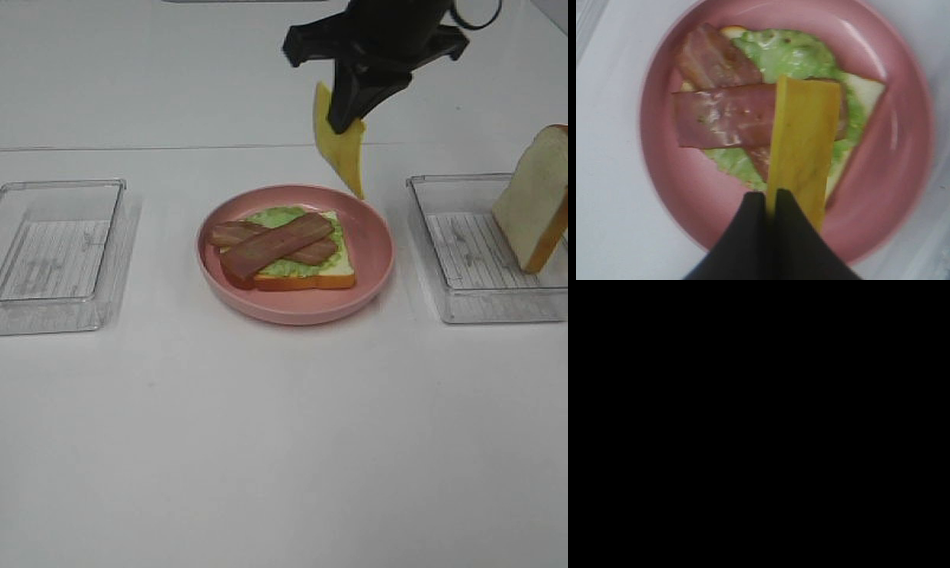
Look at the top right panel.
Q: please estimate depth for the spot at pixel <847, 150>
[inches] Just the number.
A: 10.1
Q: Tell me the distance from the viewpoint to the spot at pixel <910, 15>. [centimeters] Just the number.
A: 27.1
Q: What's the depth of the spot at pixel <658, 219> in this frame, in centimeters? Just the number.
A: 31.7
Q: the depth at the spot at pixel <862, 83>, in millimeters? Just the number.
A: 257
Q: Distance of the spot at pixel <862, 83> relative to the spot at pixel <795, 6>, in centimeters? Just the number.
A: 7.6
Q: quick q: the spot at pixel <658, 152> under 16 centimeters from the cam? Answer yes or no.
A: No.
